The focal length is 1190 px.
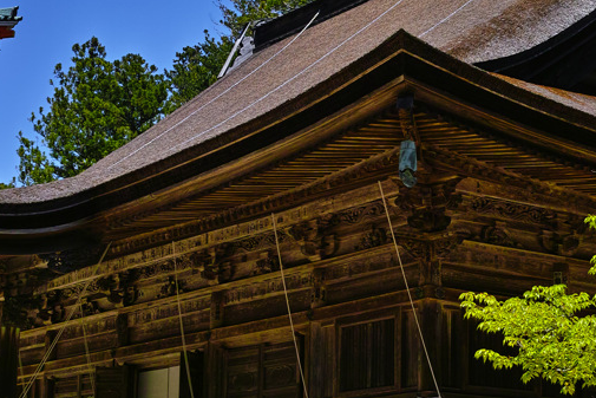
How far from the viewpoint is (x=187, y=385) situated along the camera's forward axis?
12818 mm

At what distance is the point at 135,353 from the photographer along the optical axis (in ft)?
45.1

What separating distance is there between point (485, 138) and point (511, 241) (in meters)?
2.02

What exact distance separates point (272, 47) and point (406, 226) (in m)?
11.5

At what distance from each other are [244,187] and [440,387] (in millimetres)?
2362

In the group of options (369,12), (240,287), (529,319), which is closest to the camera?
(529,319)

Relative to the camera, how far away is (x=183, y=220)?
461 inches

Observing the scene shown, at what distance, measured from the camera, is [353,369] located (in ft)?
34.8

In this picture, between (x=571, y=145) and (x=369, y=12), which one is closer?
(x=571, y=145)

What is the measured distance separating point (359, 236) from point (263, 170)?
1.49m

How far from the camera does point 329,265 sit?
435 inches

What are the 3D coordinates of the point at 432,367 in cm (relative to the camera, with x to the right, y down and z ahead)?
(110, 138, 975)

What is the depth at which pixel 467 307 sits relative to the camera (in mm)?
8988

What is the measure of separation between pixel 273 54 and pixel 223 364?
8513 mm

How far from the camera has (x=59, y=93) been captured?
34654mm

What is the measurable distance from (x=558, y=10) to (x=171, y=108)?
22.6 meters

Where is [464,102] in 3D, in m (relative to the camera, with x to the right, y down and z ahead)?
(1.17, -0.68, 8.31)

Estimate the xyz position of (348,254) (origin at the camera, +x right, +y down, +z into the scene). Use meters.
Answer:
(0.46, 0.50, 10.83)

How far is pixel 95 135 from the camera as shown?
107ft

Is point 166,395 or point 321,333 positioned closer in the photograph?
point 321,333

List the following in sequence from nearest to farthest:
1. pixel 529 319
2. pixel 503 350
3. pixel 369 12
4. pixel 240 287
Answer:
pixel 529 319 < pixel 503 350 < pixel 240 287 < pixel 369 12

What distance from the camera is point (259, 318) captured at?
1191 cm
